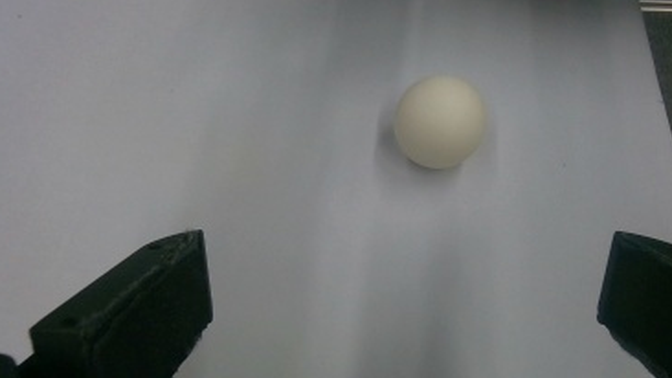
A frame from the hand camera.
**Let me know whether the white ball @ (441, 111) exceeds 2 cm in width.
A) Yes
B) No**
A)

